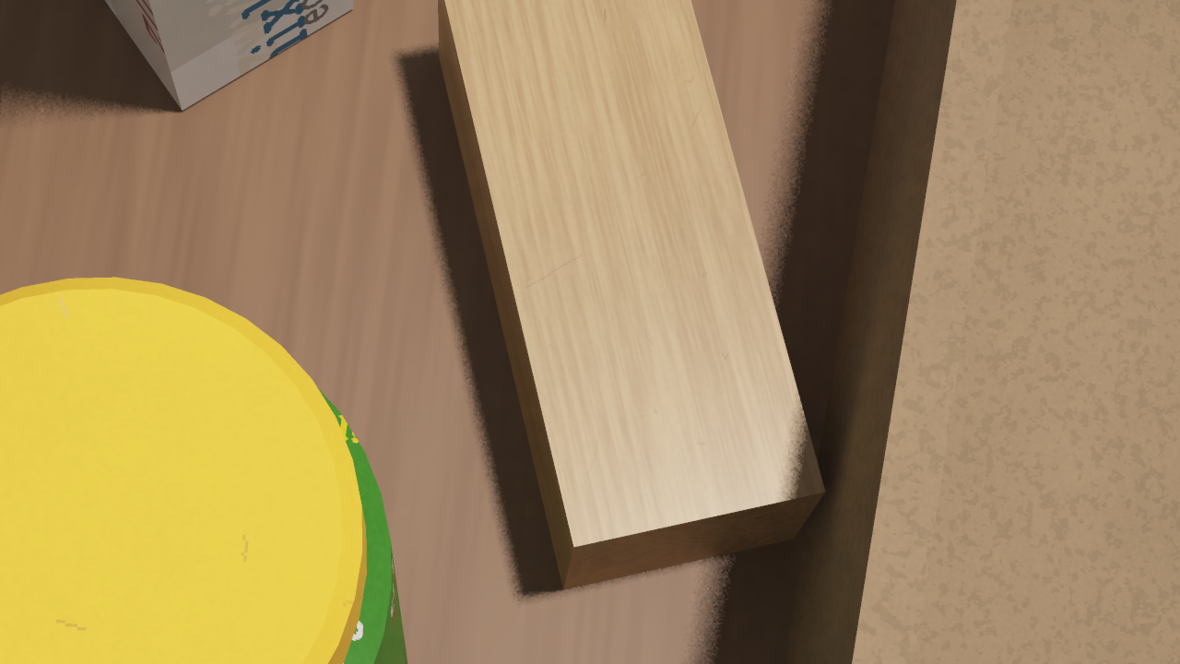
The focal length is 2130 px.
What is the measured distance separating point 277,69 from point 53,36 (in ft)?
0.132

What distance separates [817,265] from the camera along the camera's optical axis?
0.374 metres

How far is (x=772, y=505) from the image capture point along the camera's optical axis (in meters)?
0.327

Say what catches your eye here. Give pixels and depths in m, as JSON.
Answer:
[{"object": "block", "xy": [627, 283], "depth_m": 0.335}]

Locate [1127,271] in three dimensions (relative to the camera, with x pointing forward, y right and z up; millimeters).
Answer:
(374, 94, 11)

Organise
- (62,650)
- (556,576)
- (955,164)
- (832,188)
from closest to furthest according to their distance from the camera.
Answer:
(62,650)
(955,164)
(556,576)
(832,188)

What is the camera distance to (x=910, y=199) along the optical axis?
31.3cm

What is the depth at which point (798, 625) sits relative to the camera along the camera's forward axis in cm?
34.2

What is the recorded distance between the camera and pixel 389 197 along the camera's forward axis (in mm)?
373

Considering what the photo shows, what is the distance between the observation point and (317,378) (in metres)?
0.362

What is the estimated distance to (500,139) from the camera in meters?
0.341

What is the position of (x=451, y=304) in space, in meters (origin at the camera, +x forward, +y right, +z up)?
(0.368, -0.024, 0.005)

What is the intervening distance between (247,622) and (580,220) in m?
0.135

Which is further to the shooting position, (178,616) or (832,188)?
(832,188)

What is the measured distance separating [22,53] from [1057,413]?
0.192 metres

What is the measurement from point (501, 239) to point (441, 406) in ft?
0.129

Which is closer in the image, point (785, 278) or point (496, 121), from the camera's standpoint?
point (496, 121)

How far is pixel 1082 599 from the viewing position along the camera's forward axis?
0.355m
